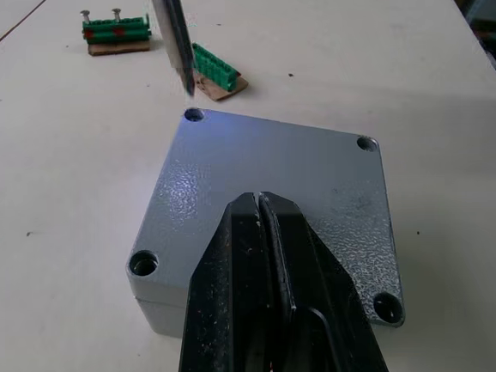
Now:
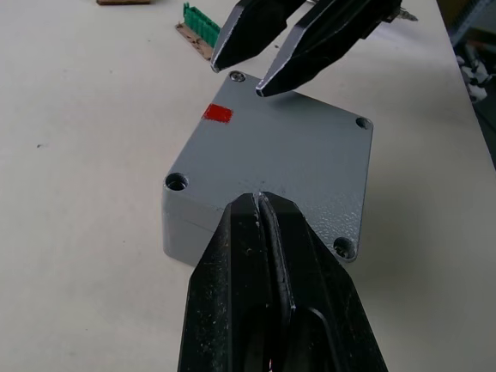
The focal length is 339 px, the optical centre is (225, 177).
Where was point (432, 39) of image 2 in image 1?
[456, 46]
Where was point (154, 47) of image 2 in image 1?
[155, 95]
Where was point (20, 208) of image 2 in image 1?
[16, 317]
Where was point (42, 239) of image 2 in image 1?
[45, 356]
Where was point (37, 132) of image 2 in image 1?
[33, 215]
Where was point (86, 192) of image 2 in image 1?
[93, 285]
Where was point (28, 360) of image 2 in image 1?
out of view
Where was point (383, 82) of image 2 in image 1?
[413, 103]
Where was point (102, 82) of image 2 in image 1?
[102, 143]
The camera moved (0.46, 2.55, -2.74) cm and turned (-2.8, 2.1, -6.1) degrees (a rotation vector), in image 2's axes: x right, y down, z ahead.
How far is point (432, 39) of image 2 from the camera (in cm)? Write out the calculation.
Match in image 1: (456, 46)
Lens distortion: small
Corrected for the turn = (456, 46) rotated by (2.8, -2.1, 6.1) degrees = (456, 55)
Shift in x = 456 - 432 = 24 px
Pixels from centre = 456 - 225 = 231 px
Depth = (focal length * move right - pixels from centre * move ahead) / shift = (339 * 0.46 - 231 * (-2.74)) / 24 = (155.94 - (-632.94)) / 24 = 788.88 / 24 = 32.9 cm
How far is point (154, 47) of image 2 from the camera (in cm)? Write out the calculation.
Match in image 1: (155, 95)
Lens distortion: small
Corrected for the turn = (155, 95) rotated by (2.8, -2.1, 6.1) degrees = (151, 69)
Shift in y = 69 - 47 = 22 px
Pixels from centre = 69 - 177 = -108 px
Depth = (focal length * move down - pixels from centre * move ahead) / shift = (339 * 2.55 - (-108) * (-2.74)) / 22 = (864.45 - 295.92) / 22 = 568.53 / 22 = 25.8 cm
